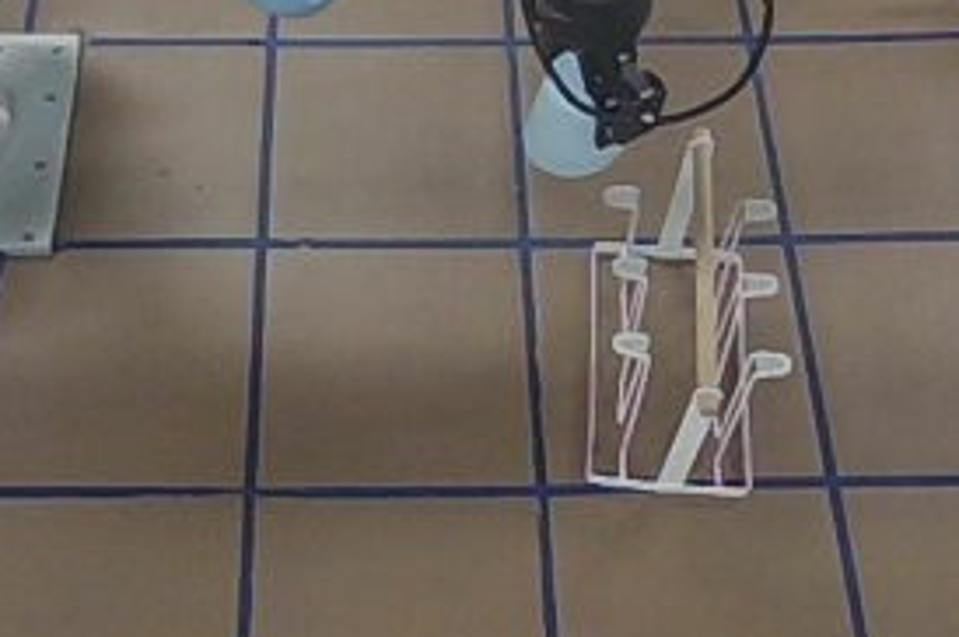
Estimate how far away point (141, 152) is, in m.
1.237
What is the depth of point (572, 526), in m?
1.049
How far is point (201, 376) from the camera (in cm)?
111.7
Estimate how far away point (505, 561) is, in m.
1.032
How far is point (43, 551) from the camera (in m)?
1.039
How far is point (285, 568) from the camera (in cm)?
103.2
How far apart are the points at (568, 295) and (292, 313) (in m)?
0.247
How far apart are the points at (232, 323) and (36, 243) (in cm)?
20.1
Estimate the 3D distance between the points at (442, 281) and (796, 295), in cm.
31.5
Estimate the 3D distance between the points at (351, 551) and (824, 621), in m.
0.373
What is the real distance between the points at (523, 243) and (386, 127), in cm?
18.3
